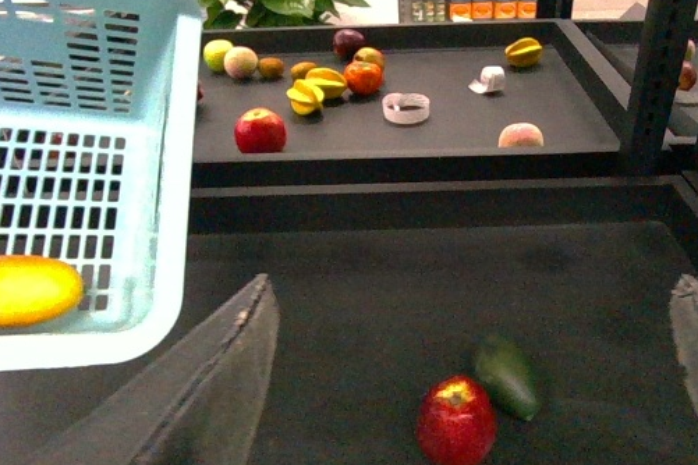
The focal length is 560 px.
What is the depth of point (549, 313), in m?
0.69
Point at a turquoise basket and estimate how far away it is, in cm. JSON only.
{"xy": [144, 173], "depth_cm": 54.8}
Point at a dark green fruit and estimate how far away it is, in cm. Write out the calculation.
Location: (506, 376)
Edges: (482, 341), (536, 415)
Size in pixels = √((536 - 482)² + (415 - 341)²) = 92 px
True size ≈ 9.0 cm
Distance from the camera = focal length · true size / size in pixels = 560 · 9.0 / 92 = 54.8 cm
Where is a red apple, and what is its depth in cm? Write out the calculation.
Location: (456, 423)
Edges: (419, 444), (492, 408)
Size in pixels = √((492 - 419)² + (444 - 408)²) = 81 px
True size ≈ 7.5 cm
Distance from the camera = focal length · true size / size in pixels = 560 · 7.5 / 81 = 51.9 cm
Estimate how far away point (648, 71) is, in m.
0.77
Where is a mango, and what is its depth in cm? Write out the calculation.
Location: (18, 290)
Edges: (27, 255), (27, 326)
Size in pixels = 326 - 255 = 71 px
True size ≈ 5.5 cm
Distance from the camera = focal length · true size / size in pixels = 560 · 5.5 / 71 = 43.4 cm
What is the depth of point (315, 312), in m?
0.70
